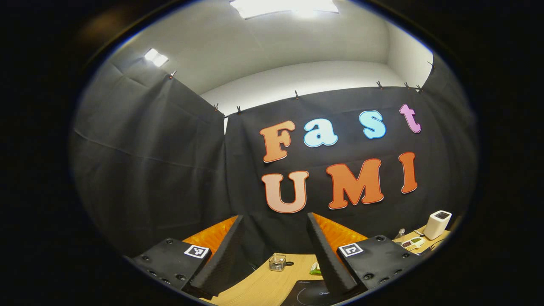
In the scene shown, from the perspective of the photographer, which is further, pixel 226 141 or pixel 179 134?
pixel 226 141

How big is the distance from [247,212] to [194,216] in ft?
1.294

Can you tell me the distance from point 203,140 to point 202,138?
2.3 cm

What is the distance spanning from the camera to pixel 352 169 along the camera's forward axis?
64.9 cm

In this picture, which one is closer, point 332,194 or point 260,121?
point 332,194

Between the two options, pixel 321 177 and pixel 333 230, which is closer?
pixel 333 230

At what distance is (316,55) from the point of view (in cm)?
172.8

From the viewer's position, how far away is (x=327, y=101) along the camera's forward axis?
82.9 cm

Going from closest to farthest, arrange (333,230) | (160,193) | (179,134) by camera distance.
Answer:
(333,230), (160,193), (179,134)

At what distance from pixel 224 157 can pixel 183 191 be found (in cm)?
47.7

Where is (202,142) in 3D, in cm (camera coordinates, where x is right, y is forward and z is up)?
(-51.6, 89.8, 10.1)

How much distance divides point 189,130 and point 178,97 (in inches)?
11.82

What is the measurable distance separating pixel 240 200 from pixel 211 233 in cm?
90.1

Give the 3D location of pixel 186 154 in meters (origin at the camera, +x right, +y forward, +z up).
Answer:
(-0.551, 0.743, -0.005)

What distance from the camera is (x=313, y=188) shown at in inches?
28.98

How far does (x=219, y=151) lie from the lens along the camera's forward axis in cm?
106.7

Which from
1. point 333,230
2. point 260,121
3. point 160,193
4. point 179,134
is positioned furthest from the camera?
point 260,121

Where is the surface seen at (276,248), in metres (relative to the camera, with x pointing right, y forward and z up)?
(0.030, 0.740, -0.771)

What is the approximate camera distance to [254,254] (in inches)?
30.09

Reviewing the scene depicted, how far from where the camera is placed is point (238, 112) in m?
1.204

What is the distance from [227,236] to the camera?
0.093 m

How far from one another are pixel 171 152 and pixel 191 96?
0.558 metres

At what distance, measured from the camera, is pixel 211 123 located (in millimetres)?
1037
